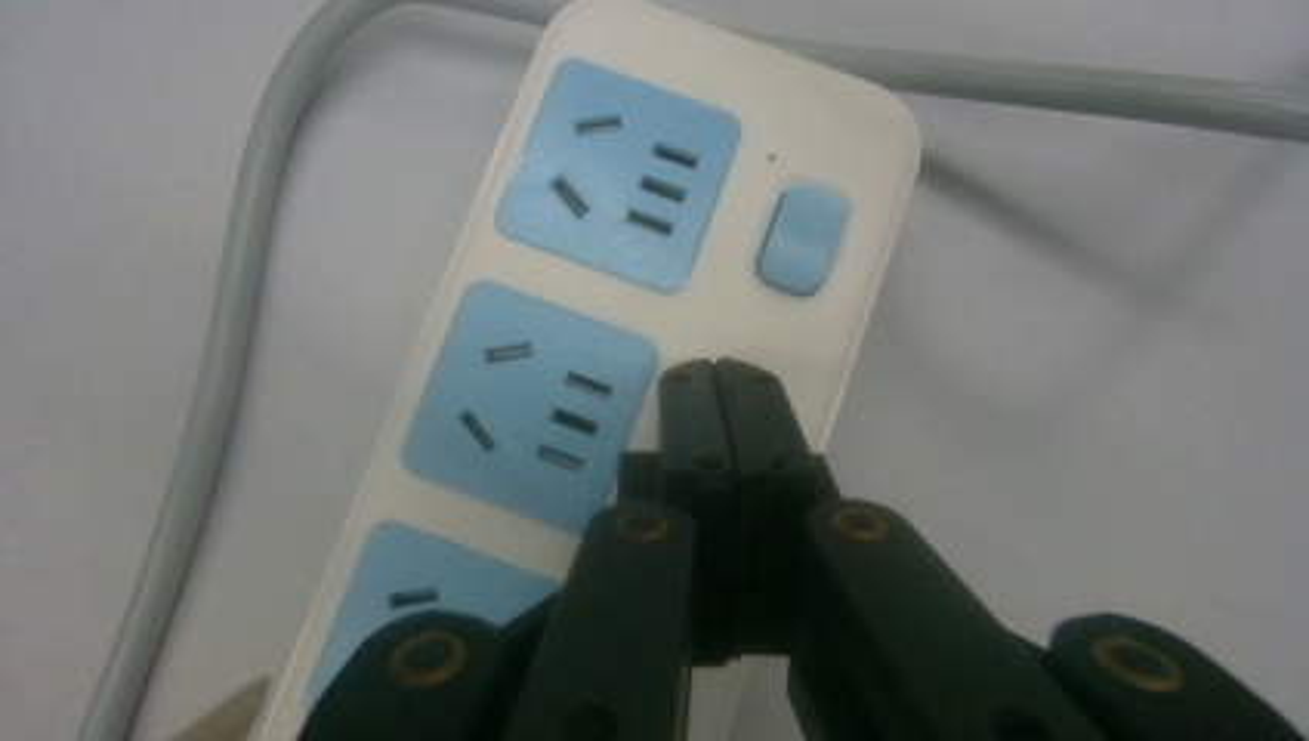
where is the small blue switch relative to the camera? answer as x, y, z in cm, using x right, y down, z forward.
2.6, -2.4, 11.4
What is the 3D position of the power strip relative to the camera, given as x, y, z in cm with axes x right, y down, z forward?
0.5, -2.5, 11.5
